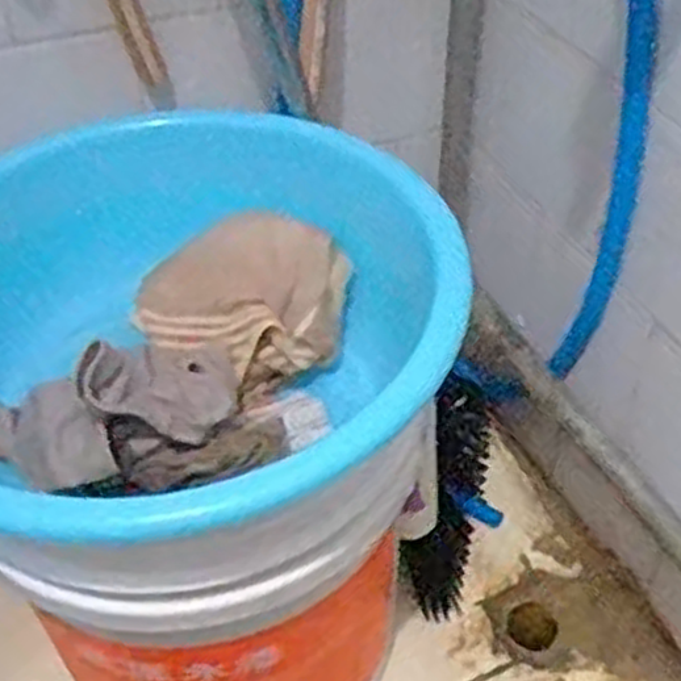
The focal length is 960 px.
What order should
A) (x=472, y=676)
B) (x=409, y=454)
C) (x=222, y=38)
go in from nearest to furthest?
(x=409, y=454), (x=222, y=38), (x=472, y=676)

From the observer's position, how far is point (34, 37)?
0.699 m

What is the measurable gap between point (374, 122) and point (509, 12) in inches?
6.42

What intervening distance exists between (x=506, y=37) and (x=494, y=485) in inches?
17.13

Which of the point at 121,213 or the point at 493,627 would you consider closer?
the point at 121,213

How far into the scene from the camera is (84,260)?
0.662 meters

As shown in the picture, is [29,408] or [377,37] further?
[377,37]

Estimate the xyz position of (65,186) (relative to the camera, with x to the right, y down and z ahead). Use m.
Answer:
(-0.179, -0.101, 0.639)

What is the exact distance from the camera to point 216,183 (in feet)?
2.248

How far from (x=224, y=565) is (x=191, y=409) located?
8.7 cm

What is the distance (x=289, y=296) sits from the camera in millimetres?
613

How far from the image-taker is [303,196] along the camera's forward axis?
66.8cm

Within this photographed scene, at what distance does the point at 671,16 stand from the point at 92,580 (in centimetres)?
47.1

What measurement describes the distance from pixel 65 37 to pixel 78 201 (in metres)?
0.148

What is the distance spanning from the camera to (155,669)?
60.4cm

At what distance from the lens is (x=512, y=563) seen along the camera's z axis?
0.888m

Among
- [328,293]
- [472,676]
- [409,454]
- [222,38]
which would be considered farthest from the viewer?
[472,676]

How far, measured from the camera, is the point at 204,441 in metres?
0.556

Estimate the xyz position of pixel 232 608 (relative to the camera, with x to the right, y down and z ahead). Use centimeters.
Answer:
(-6.0, 15.0, 54.6)

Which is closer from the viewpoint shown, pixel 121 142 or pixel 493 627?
pixel 121 142

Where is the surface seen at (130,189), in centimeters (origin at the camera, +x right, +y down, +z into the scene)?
(-14.2, -10.3, 66.3)

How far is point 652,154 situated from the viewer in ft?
2.083

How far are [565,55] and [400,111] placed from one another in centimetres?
17.2
